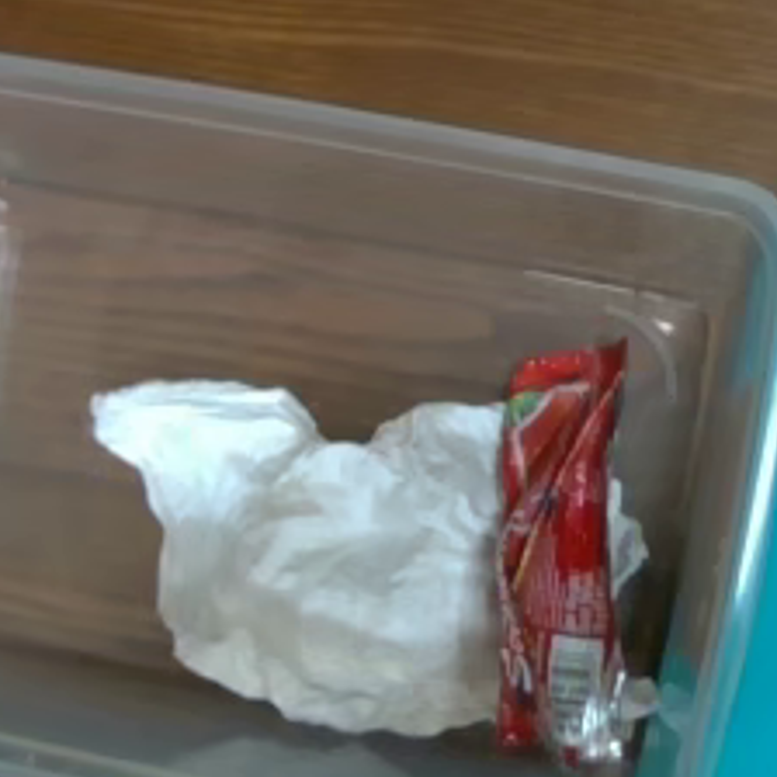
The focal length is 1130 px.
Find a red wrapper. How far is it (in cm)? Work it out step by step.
Position in the image: (567, 390)
Endpoints: (560, 355), (560, 757)
Span in the image = 757 - 355 = 402 px
Physical span ~ 12.7 cm
Depth = focal length * physical span / span in the image = 1130 * 12.7 / 402 = 35.7 cm
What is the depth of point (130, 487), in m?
0.394
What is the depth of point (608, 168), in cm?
29.1
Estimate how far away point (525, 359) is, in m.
0.384
